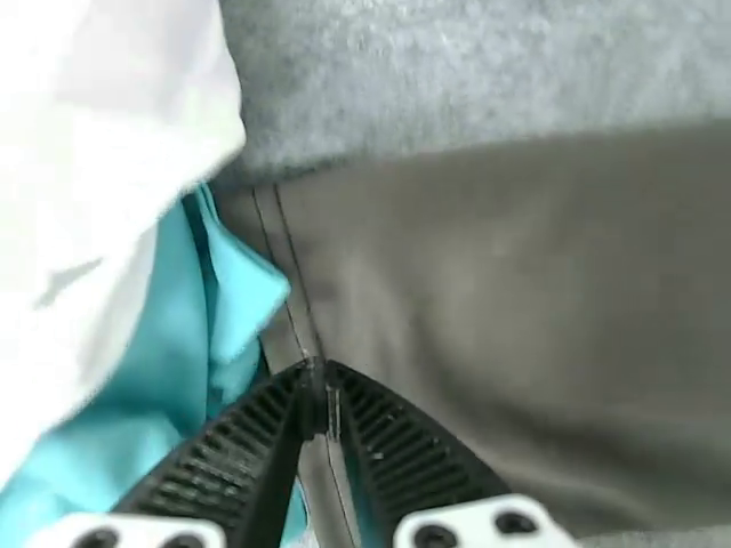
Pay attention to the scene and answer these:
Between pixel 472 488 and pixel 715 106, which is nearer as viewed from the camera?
pixel 472 488

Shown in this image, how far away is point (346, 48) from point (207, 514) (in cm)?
12.6

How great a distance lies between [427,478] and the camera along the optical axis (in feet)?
0.278

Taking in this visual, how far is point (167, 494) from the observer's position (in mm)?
81

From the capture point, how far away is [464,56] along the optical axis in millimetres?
151

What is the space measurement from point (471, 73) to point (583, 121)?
0.037 meters

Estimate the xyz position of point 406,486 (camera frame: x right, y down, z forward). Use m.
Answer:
(0.008, 0.035, 0.083)

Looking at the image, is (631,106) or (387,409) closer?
(387,409)

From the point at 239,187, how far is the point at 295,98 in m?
0.033

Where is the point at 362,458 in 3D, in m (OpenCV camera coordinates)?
(0.002, 0.033, 0.090)

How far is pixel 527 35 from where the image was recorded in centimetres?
14.9

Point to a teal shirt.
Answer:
(149, 388)

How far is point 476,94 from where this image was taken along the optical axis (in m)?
0.154

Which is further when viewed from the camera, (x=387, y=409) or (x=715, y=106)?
(x=715, y=106)

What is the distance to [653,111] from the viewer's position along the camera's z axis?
154mm

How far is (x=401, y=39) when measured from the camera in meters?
0.150

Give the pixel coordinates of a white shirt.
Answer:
(90, 170)

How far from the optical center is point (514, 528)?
7.4 cm

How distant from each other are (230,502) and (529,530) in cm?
4.4
